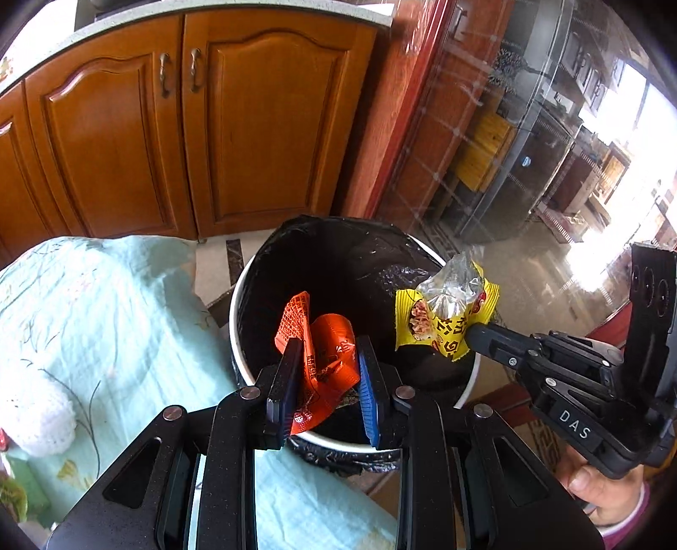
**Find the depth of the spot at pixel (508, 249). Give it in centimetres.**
Roughly 37.8cm.

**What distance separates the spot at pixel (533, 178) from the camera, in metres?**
It's 0.762m away.

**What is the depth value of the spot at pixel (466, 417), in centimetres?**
It's roughly 6.2cm from the lens.

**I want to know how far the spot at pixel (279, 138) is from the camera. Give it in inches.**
I'd say 24.3in.

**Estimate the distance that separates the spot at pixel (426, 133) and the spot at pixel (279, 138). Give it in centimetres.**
I'd say 37.5cm.

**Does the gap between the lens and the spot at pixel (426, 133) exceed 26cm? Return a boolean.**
True

